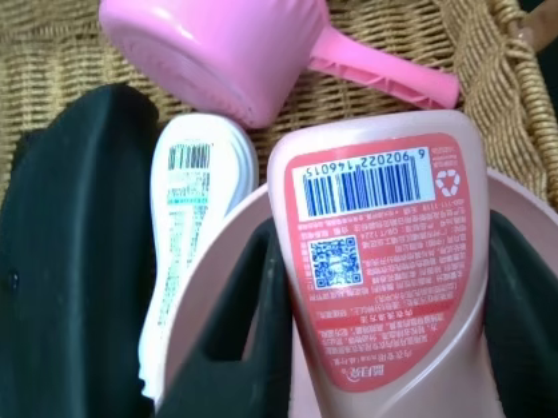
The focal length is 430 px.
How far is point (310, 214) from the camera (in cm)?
9.8
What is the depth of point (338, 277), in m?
0.10
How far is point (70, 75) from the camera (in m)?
0.24
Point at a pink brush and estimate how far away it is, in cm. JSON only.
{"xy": [232, 60], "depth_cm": 16.8}
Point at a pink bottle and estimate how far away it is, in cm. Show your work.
Position in the image: (385, 333)
Edges: (295, 303), (486, 286)
Apparent size = √((486 - 295)² + (303 - 286)²) = 192 px
Physical size ≈ 4.5 cm
Distance from the camera = focal length × physical size / apparent size = 430 × 4.5 / 192 = 10.1 cm
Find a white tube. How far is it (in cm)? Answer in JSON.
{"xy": [192, 229], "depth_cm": 18.4}
